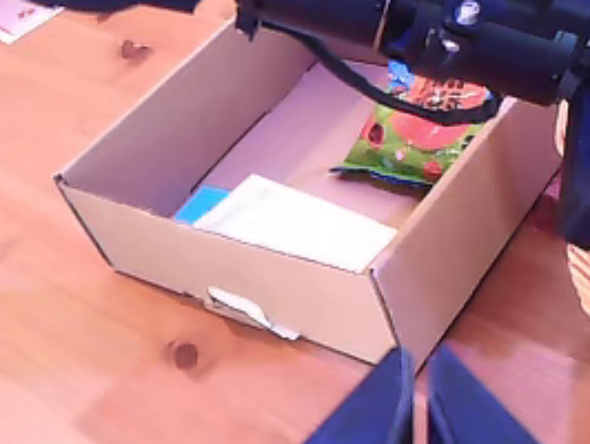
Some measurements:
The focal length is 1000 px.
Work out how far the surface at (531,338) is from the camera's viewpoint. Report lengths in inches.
about 17.1 in
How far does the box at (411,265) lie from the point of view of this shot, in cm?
about 40.4 cm
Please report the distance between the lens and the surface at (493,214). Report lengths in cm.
about 45.3 cm
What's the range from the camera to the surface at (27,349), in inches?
about 21.0 in
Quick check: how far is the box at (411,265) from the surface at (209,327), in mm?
about 136 mm
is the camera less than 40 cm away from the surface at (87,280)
no
